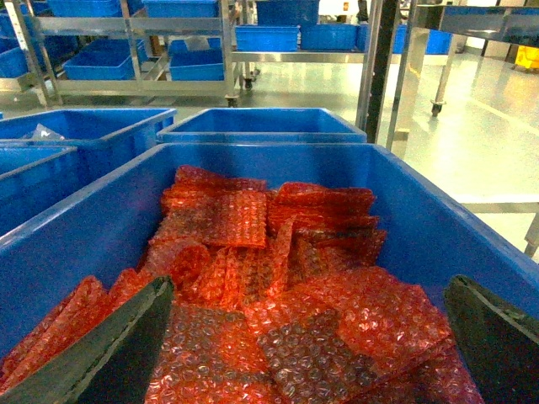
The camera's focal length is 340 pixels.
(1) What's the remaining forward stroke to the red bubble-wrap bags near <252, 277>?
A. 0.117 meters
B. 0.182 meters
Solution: B. 0.182 meters
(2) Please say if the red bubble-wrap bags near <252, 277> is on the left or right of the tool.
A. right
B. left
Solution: B. left
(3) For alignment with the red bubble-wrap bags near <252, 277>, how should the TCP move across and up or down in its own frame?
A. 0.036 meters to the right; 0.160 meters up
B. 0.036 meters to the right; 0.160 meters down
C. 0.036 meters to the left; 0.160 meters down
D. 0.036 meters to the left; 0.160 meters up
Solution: C. 0.036 meters to the left; 0.160 meters down
